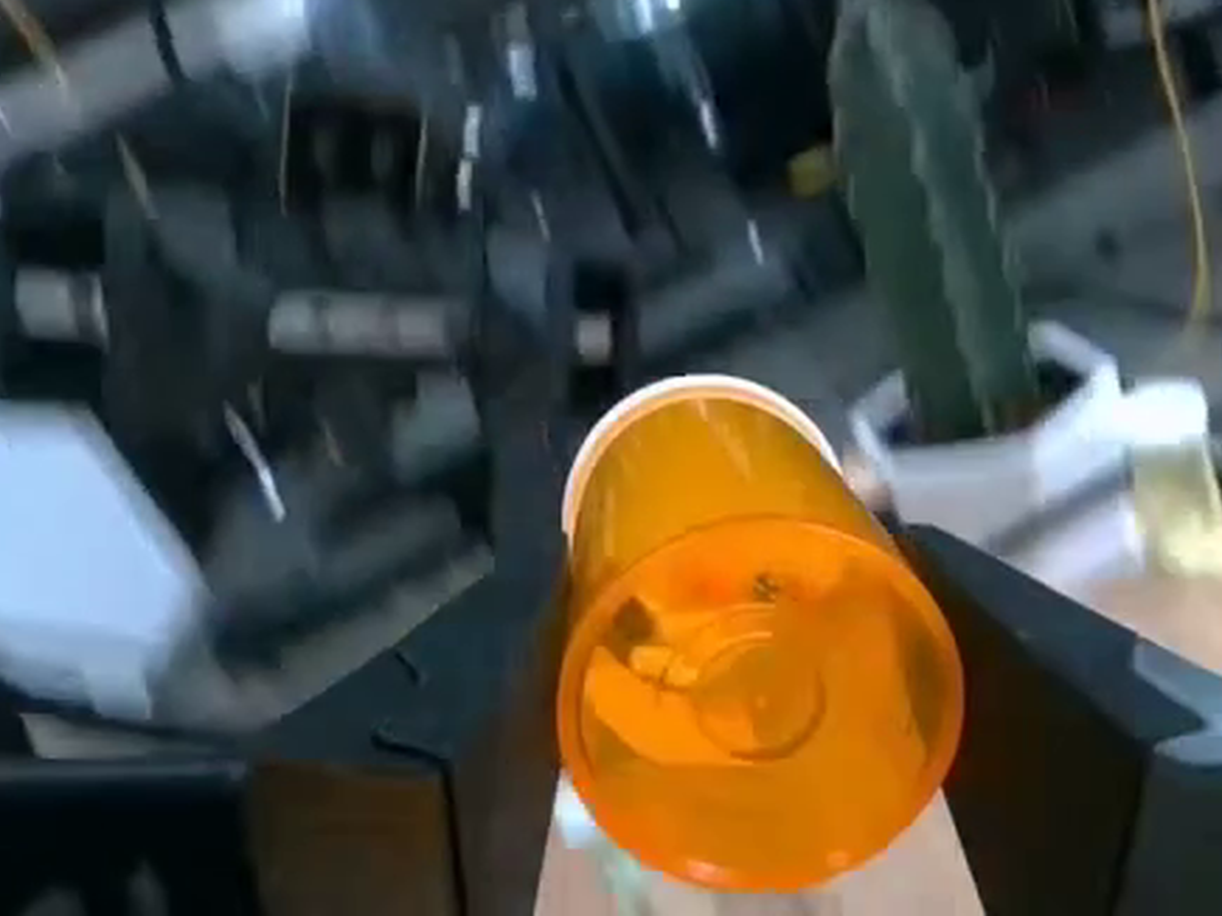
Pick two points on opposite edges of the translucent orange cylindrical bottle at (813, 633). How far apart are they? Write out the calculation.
Real size ≈ 3.6 cm
Opposite edges: (571, 633), (950, 633)
Apparent size = 950 − 571 = 379 px
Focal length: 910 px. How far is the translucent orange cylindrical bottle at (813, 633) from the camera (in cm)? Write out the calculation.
Depth = focal length × real size / apparent size = 910 × 3.6 / 379 = 8.6 cm
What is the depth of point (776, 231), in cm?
363.6
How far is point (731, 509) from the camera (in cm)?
9.0
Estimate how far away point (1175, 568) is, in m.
0.30
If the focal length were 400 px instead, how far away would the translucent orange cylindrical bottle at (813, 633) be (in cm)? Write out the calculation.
Depth = focal length × real size / apparent size = 400 × 3.6 / 379 = 3.8 cm
